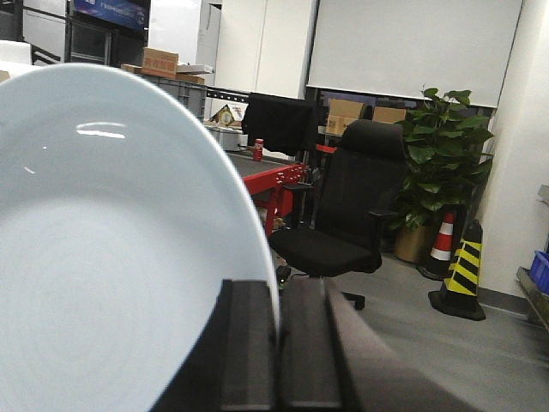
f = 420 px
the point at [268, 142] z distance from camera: 107 inches
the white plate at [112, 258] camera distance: 6 inches
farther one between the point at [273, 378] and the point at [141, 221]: The point at [141, 221]
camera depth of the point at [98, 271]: 6 inches
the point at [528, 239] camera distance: 100 inches
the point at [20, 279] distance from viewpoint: 7 inches
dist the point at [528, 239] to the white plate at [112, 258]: 113 inches
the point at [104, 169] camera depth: 7 inches
